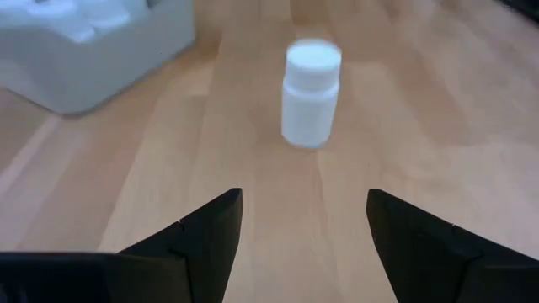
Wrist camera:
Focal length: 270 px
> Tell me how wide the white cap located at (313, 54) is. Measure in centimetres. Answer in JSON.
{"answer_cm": 3.3}
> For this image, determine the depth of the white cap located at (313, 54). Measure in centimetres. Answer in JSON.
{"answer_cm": 17.6}
